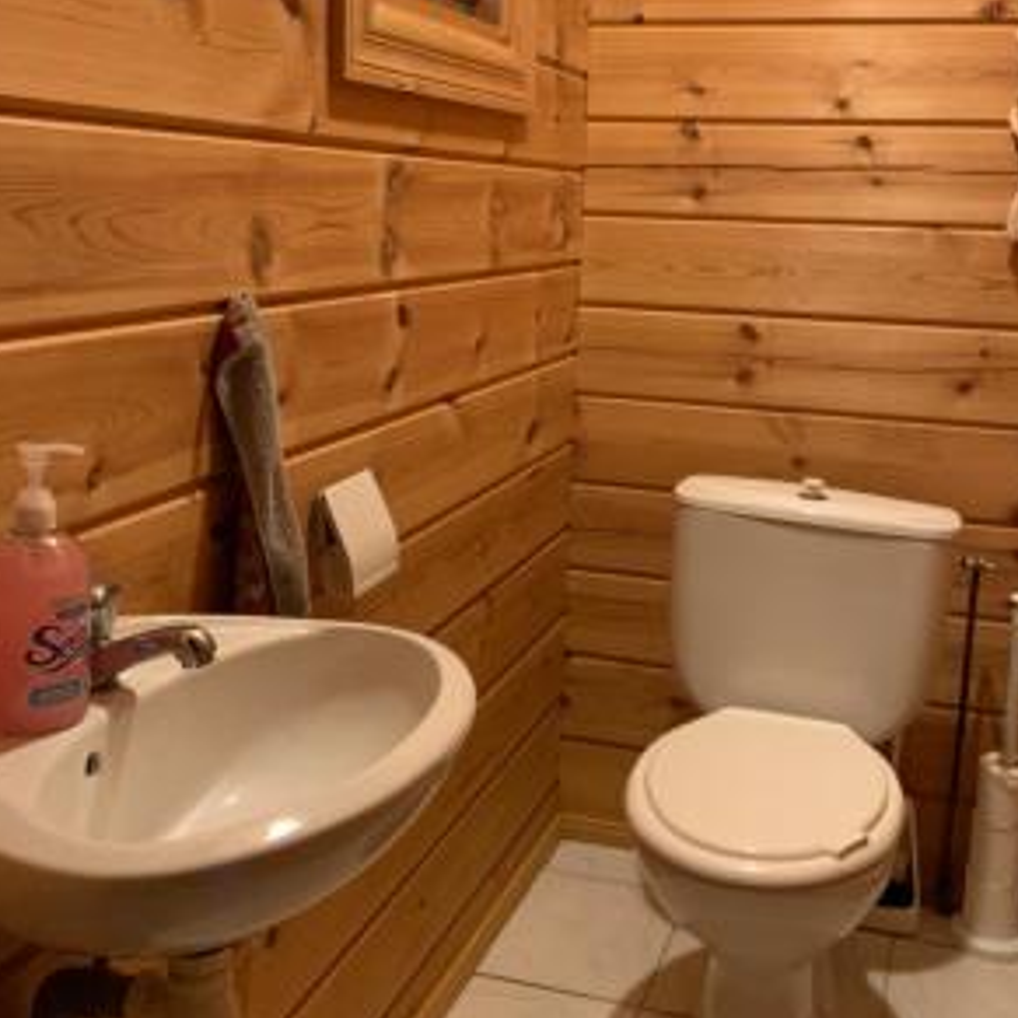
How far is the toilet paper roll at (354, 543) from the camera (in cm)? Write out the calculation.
Edge pixels: (354, 473), (354, 601)
Real size ≈ 14.8 cm
Size in pixels = 601 - 473 = 128 px
Focal length ≈ 1290 px
Depth = focal length × real size / size in pixels = 1290 × 14.8 / 128 = 149.2 cm
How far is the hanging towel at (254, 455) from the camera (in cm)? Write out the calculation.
Edge pixels: (246, 293), (274, 615)
Real size ≈ 32.3 cm
Size in pixels = √((274 - 246)² + (615 - 293)²) = 323 px
Depth = focal length × real size / size in pixels = 1290 × 32.3 / 323 = 129.0 cm
